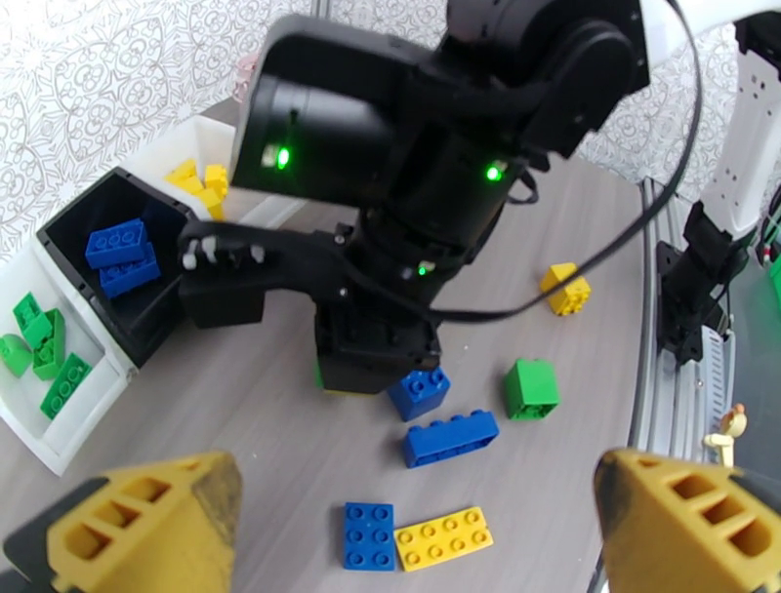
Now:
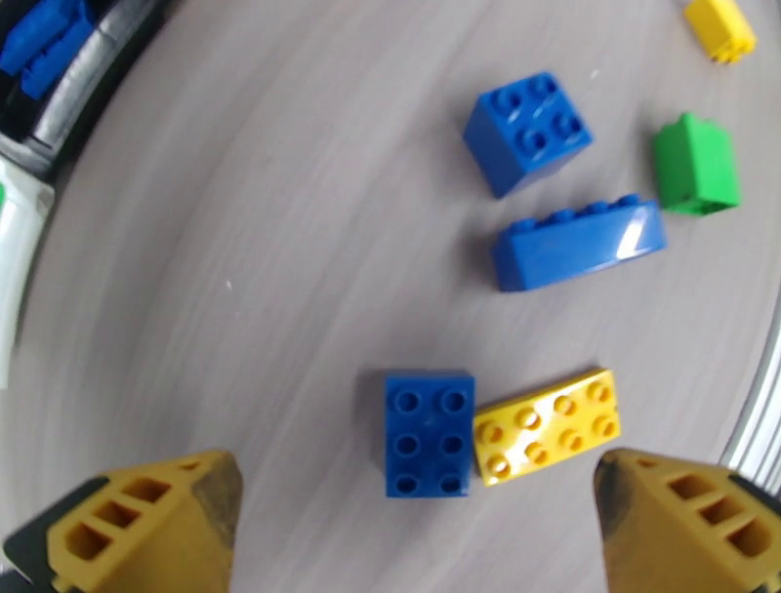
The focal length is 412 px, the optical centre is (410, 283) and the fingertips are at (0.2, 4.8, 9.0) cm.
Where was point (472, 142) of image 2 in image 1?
[391, 394]
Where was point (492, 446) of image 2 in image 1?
[408, 545]
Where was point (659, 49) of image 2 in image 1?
[515, 319]
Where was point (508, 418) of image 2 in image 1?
[416, 530]
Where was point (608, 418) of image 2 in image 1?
[482, 532]
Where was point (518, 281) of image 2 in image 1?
[413, 454]
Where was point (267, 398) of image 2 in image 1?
[273, 518]
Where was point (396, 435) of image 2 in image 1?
[351, 530]
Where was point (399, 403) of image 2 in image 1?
[352, 513]
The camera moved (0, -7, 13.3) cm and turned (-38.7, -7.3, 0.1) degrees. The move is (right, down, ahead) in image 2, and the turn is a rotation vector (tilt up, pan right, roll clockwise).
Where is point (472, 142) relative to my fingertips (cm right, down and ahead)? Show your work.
Same point in image 1: (391, 394)
Lens distortion: too large to triangulate
Depth ≈ 15.6 cm
Right of the camera ≈ 2.5 cm
Down from the camera ≈ -5.6 cm
From the fingertips = (right, down, depth) − fingertips = (2.5, -5.6, 15.6) − (0.2, 4.8, 9.0) = (2.3, -10.4, 6.6) cm
Is that point where the fingertips would close? no
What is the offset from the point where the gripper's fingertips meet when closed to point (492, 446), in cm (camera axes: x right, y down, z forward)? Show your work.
Same point in image 1: (408, 545)
Lens distortion: too large to triangulate
Depth ≈ 14.7 cm
Right of the camera ≈ 3.2 cm
Down from the camera ≈ 6.3 cm
From the fingertips = (right, down, depth) − fingertips = (3.2, 6.3, 14.7) − (0.2, 4.8, 9.0) = (3.0, 1.5, 5.7) cm
Is that point where the fingertips would close? no
